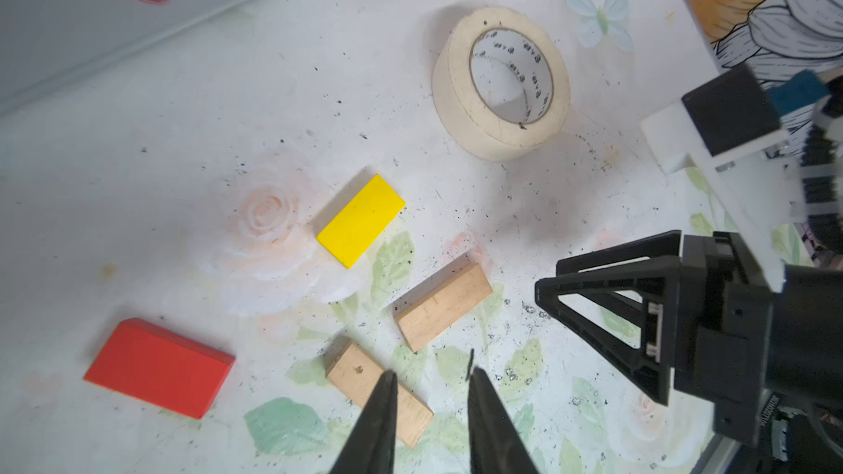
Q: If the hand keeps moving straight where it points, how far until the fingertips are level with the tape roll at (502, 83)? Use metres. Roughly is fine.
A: 0.26 m from the fingertips.
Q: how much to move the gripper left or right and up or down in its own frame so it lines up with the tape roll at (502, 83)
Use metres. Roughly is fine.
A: Move 0.07 m to the right and 0.06 m up.
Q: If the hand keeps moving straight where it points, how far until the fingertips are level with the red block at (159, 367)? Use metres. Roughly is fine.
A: 0.06 m from the fingertips.
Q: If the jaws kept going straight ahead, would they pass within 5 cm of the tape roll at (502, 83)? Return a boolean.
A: false
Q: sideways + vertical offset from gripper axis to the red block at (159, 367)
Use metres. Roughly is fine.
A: Aligning the claw with the red block at (159, 367) in gripper coordinates takes 0.15 m to the left and 0.06 m down.
